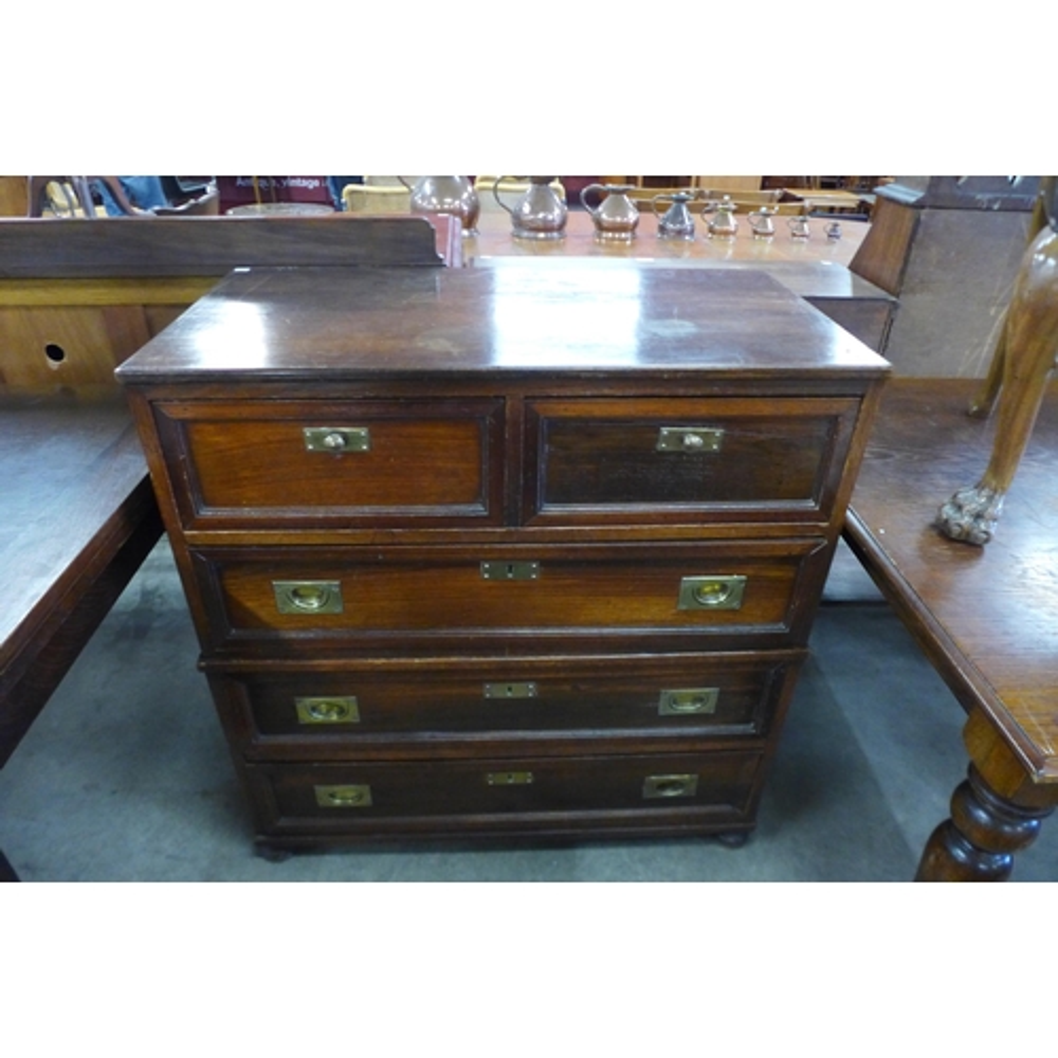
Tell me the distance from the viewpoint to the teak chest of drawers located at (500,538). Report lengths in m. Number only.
1.26
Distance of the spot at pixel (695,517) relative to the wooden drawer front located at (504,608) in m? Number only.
0.29
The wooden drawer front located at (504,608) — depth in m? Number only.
1.35
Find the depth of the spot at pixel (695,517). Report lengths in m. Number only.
1.25
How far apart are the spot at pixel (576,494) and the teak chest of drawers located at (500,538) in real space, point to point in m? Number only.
0.12
